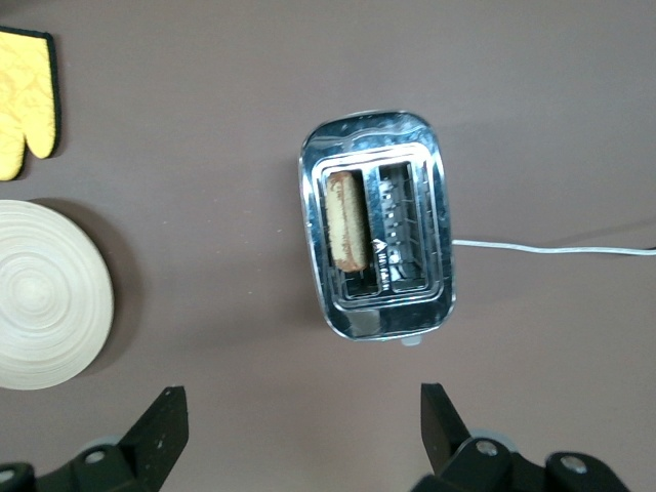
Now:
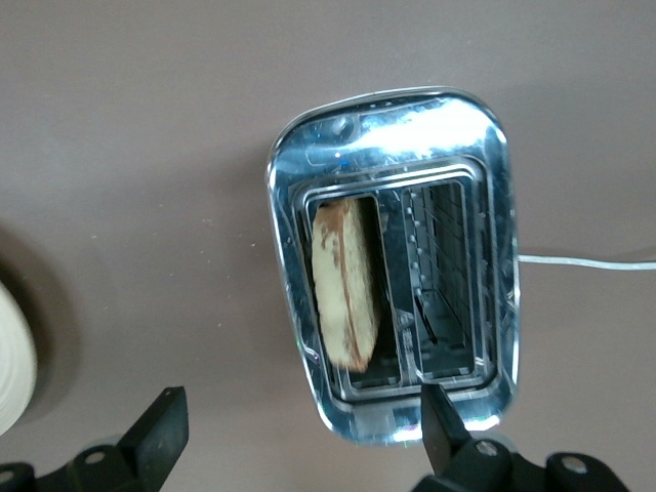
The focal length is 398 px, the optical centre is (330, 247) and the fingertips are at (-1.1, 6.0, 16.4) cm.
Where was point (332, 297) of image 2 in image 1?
[336, 216]
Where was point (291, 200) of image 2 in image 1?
[313, 171]
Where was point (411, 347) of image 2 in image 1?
[385, 264]
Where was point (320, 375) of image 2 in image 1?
[327, 286]
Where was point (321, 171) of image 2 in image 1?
[332, 153]
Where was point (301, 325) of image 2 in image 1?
[316, 249]
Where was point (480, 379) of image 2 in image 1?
[430, 292]
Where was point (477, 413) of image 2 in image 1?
[429, 316]
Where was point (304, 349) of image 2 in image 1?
[317, 268]
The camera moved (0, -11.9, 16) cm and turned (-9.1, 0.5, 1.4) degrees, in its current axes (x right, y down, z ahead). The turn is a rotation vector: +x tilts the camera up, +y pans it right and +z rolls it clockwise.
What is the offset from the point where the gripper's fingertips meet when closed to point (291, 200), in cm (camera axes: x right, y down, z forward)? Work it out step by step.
Same point in image 1: (313, 171)
Lens distortion: small
Corrected for the turn = (313, 171) rotated by (9.1, -0.5, -1.4) degrees = (306, 103)
Disparity in y = 103 - 200 = -97 px
Pixels from centre = 103 - 247 = -144 px
Depth = (focal length * move down - pixels from centre * move ahead) / disparity = (398 * (-11.9) - (-144) * 16) / (-97) = (-4736.2 - (-2304)) / (-97) = -2432.2 / (-97) = 25.1 cm
Right of the camera = (x - centre x) * depth / focal length = (291 - 330) * 25.1 / 398 = -2.5 cm
Down from the camera = (y - centre y) * depth / focal length = (200 - 247) * 25.1 / 398 = -3.0 cm
From the fingertips = (right, down, depth) - fingertips = (-2.5, -3.0, 25.1) - (-1.1, 6.0, 16.4) = (-1.4, -9.0, 8.7) cm
Is that point where the fingertips would close? no
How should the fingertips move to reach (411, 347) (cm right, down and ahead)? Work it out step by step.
Same point in image 1: (385, 264)
Lens distortion: small
Corrected for the turn = (385, 264) rotated by (9.1, -0.5, -1.4) degrees = (381, 199)
Disparity in y = 199 - 347 = -148 px
Pixels from centre = 199 - 247 = -48 px
Depth = (focal length * move down - pixels from centre * move ahead) / disparity = (398 * (-11.9) - (-48) * 16) / (-148) = (-4736.2 - (-768)) / (-148) = -3968.2 / (-148) = 26.8 cm
Right of the camera = (x - centre x) * depth / focal length = (411 - 330) * 26.8 / 398 = 5.5 cm
Down from the camera = (y - centre y) * depth / focal length = (347 - 247) * 26.8 / 398 = 6.7 cm
From the fingertips = (right, down, depth) - fingertips = (5.5, 6.7, 26.8) - (-1.1, 6.0, 16.4) = (6.6, 0.7, 10.4) cm
Is that point where the fingertips would close? no
